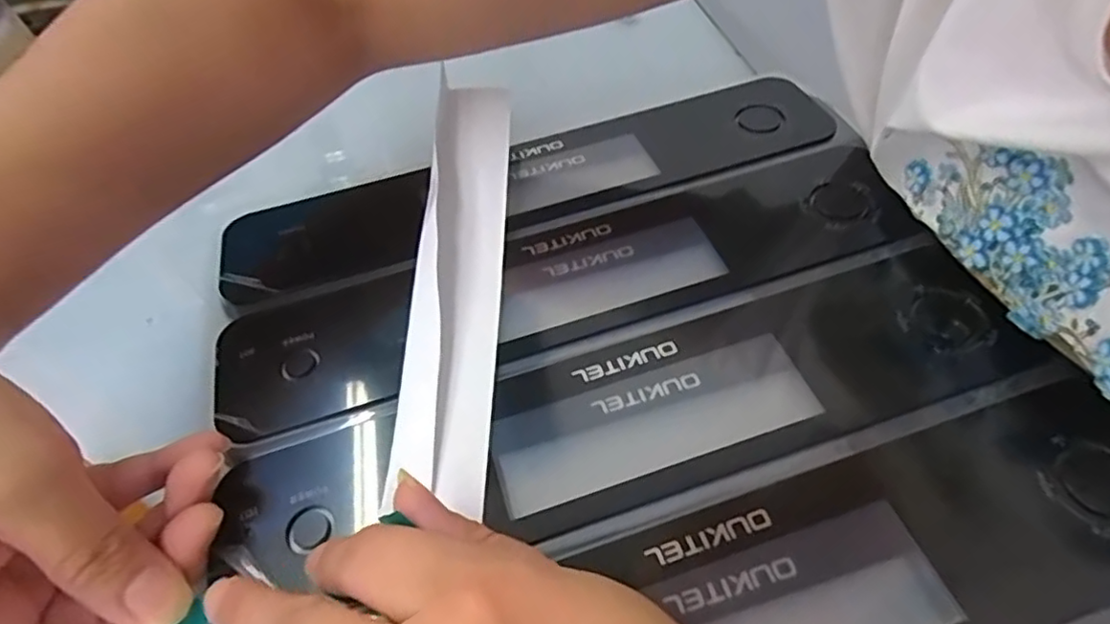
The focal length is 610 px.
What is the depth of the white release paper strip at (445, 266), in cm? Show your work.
Edge pixels: (491, 86), (433, 492)
Physical span: about 18.0 cm
Span in the image = sqrt((491 - 433)^2 + (492 - 86)^2) = 410 px
Distance from the camera = focal length * physical span / span in the image = 610 * 18.0 / 410 = 26.8 cm
